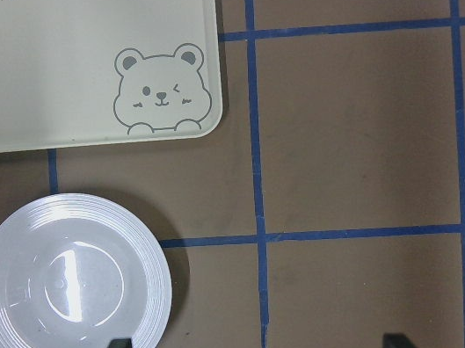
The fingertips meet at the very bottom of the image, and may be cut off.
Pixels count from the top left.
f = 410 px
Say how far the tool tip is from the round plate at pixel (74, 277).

Something like 37.7 cm.

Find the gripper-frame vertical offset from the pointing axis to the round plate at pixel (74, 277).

You'd move 7.2 cm down.

